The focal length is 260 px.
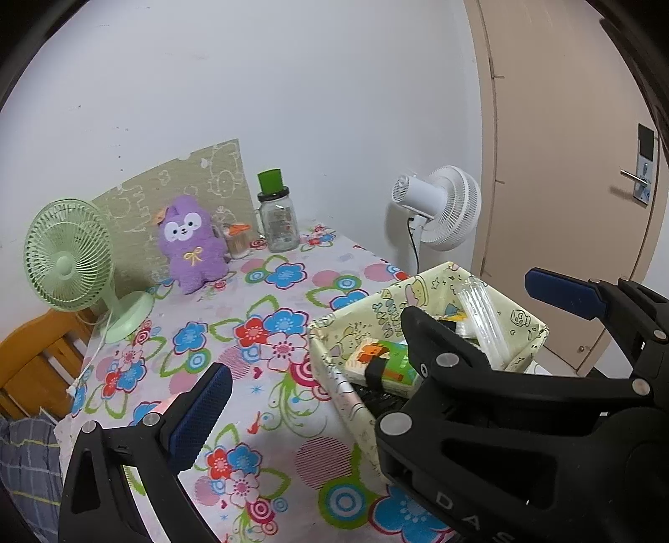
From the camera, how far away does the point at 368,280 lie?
455 millimetres

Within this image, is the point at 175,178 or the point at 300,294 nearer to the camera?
the point at 300,294

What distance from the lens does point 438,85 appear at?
27.61 inches

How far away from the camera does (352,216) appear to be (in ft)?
2.68

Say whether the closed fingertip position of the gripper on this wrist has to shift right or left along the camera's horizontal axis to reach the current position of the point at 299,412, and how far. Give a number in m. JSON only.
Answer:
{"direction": "left", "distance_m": 0.043}

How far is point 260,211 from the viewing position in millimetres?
537

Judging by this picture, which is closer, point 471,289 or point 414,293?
point 471,289

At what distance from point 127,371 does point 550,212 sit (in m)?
1.40

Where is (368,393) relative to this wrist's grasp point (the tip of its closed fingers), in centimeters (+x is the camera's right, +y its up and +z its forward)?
(3.1, -6.6, 10.9)

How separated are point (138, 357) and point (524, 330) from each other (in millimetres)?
582

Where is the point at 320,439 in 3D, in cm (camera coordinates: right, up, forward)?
(-1.8, -15.6, 23.9)

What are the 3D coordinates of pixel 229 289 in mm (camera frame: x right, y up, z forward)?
(-218, 5, 492)

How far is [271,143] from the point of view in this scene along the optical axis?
0.57 metres

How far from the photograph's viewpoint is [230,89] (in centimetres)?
43.9

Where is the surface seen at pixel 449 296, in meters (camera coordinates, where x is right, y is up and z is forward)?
(0.143, -0.006, 0.305)

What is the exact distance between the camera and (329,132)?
633mm

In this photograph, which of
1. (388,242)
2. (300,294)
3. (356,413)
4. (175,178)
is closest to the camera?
(356,413)

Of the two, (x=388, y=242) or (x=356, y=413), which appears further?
(x=388, y=242)

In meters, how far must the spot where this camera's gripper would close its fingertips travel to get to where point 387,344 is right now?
0.13

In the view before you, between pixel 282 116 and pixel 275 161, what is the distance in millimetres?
128

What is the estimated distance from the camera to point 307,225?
698 millimetres

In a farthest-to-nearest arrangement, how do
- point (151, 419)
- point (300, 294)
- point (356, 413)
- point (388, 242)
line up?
point (388, 242), point (300, 294), point (356, 413), point (151, 419)

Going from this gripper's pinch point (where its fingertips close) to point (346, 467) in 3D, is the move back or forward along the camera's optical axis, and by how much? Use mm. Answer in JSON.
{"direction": "forward", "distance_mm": 80}

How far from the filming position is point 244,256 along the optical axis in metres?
0.60

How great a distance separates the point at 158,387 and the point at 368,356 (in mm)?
320

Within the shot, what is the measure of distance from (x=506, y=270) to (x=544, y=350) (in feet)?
1.63

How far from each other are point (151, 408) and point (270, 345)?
0.704 feet
